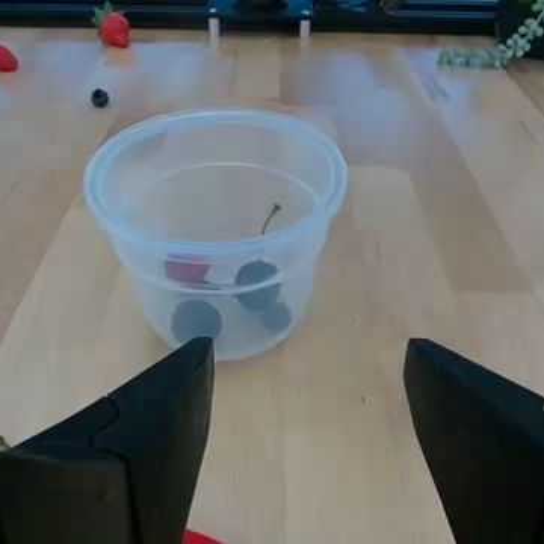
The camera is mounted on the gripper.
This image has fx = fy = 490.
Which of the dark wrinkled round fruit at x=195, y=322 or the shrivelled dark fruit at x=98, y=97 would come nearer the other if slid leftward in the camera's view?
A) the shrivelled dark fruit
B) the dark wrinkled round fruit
B)
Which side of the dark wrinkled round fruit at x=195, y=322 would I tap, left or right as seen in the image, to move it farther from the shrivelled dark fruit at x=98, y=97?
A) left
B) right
A)
